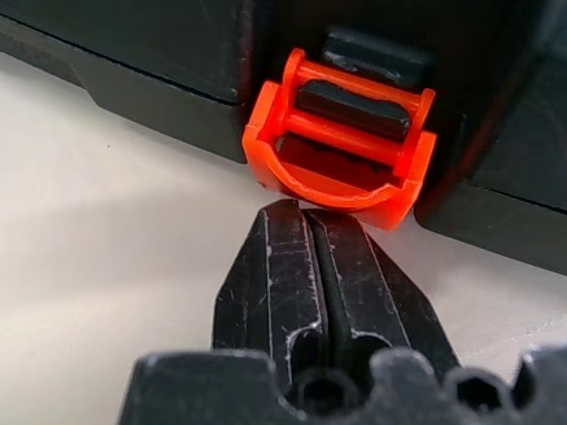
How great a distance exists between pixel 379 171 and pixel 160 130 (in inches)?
2.20

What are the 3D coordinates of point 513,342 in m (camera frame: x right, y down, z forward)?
(0.044, 0.025, 0.100)

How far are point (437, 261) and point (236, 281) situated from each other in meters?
0.05

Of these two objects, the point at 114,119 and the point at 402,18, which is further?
the point at 114,119

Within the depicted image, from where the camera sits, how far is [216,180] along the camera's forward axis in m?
0.11

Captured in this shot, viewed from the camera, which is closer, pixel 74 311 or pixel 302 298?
pixel 302 298

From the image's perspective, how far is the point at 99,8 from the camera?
76mm

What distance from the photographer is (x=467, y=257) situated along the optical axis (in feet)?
0.35

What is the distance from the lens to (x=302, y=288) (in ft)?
0.23

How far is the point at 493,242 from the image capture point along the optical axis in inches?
4.00

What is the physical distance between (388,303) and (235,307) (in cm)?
2.0

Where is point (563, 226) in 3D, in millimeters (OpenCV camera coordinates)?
(45, 2, 83)

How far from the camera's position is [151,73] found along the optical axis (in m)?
0.09

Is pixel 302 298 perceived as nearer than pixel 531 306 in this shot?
Yes

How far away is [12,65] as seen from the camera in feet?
0.42

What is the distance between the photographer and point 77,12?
0.262 ft

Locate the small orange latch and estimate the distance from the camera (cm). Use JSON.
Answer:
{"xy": [341, 144], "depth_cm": 8.1}

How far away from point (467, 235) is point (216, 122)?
5.3 centimetres
